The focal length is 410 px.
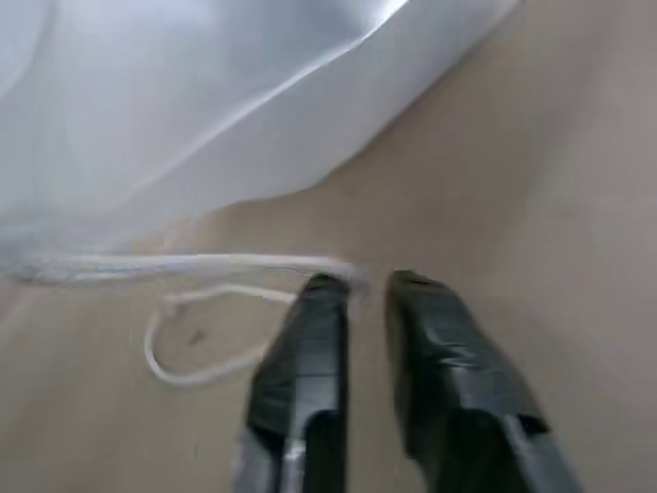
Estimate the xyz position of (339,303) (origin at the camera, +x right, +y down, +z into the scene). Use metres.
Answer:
(0.003, 0.010, 0.077)

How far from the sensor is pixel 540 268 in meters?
0.093

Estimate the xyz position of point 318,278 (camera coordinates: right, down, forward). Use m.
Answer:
(-0.001, 0.006, 0.086)

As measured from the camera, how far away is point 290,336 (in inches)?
2.74

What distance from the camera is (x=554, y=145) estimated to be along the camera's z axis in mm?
108

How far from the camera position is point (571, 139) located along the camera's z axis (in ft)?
0.351

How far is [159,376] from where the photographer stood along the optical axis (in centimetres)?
15.1

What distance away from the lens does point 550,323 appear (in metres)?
0.084

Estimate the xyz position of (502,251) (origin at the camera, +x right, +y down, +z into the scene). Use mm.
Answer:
(44, 1, 100)

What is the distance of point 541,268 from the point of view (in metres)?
0.093

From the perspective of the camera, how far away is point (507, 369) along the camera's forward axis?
0.062 metres

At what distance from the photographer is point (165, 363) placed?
15.2 centimetres
